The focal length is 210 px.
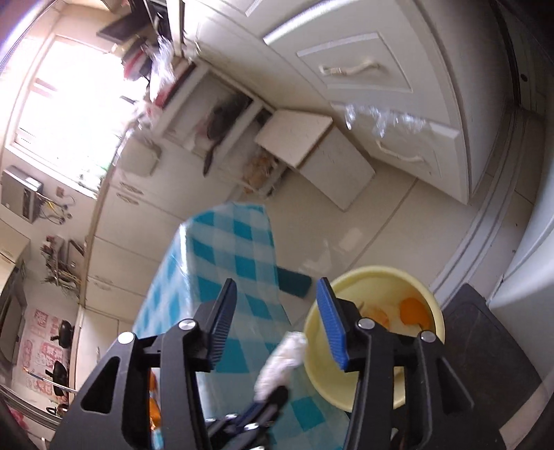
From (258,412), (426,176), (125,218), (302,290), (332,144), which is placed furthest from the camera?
(125,218)

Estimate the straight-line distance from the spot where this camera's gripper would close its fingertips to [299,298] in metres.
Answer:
0.59

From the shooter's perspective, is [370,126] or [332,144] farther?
[332,144]

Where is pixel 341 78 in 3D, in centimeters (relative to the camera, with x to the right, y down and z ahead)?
(11.6, -27.5, 29.7)

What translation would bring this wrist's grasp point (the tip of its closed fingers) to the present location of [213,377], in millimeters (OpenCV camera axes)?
(-76, 137, 74)

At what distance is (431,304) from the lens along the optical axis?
0.652 ft

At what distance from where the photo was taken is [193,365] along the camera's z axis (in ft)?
0.21

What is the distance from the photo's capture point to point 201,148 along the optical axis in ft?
3.00

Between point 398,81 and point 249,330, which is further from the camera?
point 249,330

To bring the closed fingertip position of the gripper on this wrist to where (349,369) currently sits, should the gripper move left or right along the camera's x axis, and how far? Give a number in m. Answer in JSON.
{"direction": "right", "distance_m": 0.026}

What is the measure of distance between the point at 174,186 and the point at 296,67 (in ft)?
2.98

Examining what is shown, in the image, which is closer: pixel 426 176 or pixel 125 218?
pixel 426 176

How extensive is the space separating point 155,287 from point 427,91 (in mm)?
672

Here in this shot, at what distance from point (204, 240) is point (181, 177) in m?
0.74

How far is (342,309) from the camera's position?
0.09 m

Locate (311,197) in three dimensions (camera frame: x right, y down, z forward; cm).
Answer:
(13.3, -13.4, 82.1)

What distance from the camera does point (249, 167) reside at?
0.94m

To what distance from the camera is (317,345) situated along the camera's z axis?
0.33m

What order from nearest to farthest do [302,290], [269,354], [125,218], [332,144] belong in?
[269,354] < [332,144] < [302,290] < [125,218]

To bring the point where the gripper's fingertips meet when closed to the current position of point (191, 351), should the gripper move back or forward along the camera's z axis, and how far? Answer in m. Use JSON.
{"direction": "back", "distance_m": 0.063}

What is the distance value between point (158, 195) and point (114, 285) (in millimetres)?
797

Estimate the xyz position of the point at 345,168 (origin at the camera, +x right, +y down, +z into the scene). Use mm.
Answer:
(202, -188, 592)

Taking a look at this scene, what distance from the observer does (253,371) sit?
252 millimetres

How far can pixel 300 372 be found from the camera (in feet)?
1.03

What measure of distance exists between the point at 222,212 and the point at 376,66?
1.569ft

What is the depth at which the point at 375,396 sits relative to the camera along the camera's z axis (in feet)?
0.14

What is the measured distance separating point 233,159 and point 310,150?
494mm
